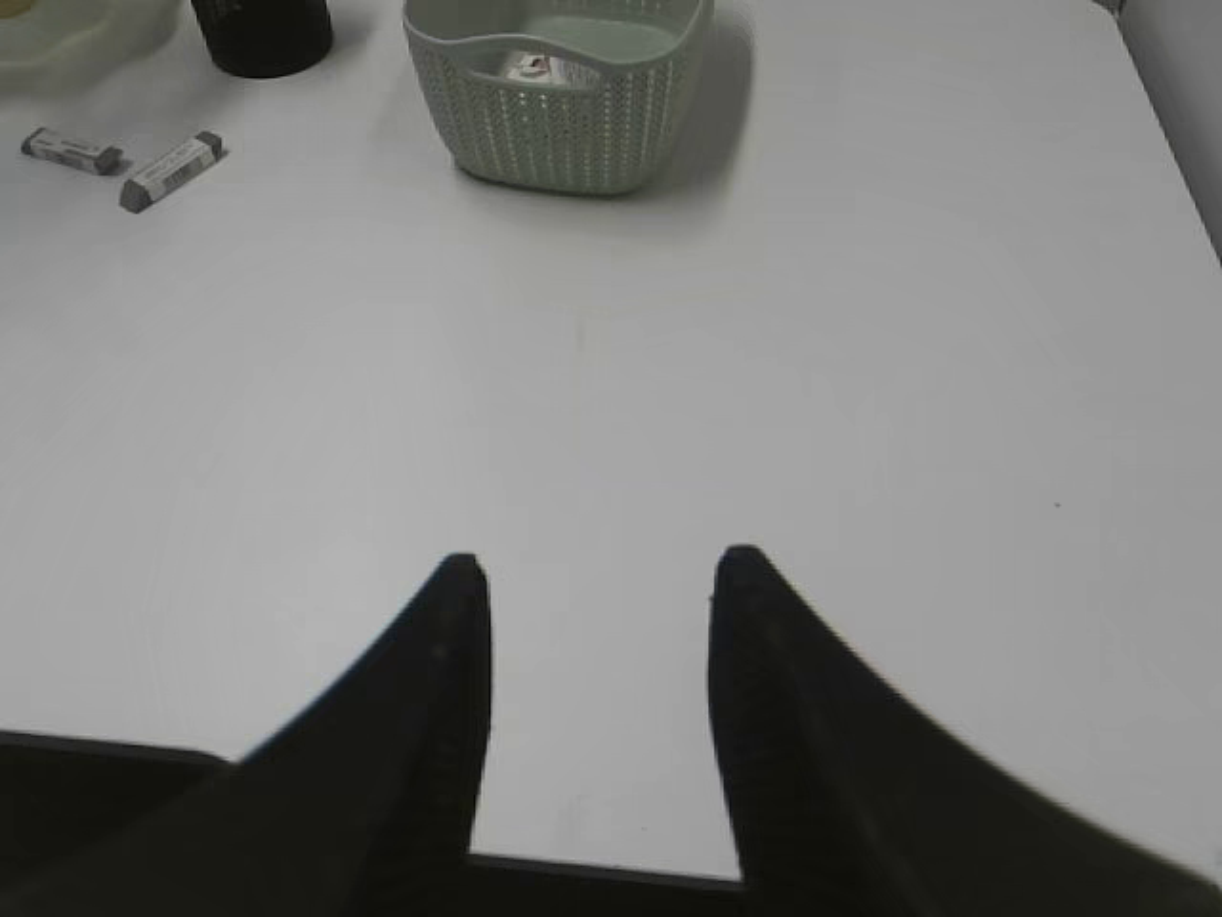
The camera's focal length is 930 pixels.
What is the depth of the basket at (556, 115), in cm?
47.5
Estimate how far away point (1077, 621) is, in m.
0.36
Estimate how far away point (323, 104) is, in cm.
56.2
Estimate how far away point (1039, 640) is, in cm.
35.6
